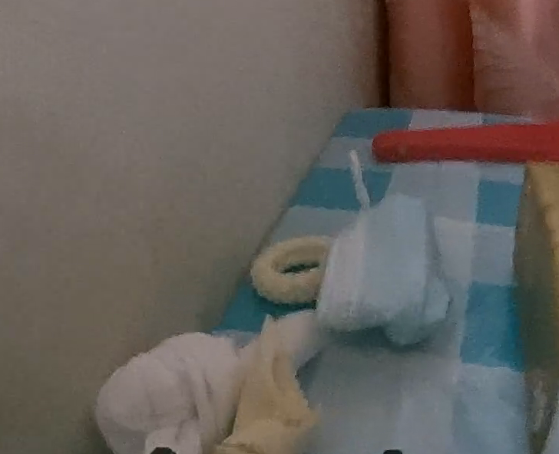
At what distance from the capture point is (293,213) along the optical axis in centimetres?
33.5

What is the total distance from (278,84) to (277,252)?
106mm

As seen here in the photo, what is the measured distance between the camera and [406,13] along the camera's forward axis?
0.559m

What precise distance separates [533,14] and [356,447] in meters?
0.426

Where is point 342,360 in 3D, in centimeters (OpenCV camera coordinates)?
(2.5, 5.3, 22.4)

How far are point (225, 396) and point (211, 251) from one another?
0.295 ft

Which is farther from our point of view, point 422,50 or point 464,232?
point 422,50

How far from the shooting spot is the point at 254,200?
299mm

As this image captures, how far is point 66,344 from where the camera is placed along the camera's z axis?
0.162m

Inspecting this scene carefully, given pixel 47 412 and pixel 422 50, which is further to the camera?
pixel 422 50

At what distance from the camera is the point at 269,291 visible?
0.256m

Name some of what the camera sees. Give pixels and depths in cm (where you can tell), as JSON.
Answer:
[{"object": "red folded fan", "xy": [547, 145], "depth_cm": 36.5}, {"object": "white cloth", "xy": [156, 398], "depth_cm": 17.1}, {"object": "cream ring", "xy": [286, 271]}, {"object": "folded pale blue cloth", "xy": [382, 279], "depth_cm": 21.2}]

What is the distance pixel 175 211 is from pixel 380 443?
11.6 centimetres

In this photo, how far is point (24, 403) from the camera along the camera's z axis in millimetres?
144

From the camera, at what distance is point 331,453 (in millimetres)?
185

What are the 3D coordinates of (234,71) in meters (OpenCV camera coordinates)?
(-0.021, -0.074, 0.264)

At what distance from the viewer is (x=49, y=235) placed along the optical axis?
6.05 inches

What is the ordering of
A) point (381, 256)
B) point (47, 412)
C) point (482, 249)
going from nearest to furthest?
1. point (47, 412)
2. point (381, 256)
3. point (482, 249)
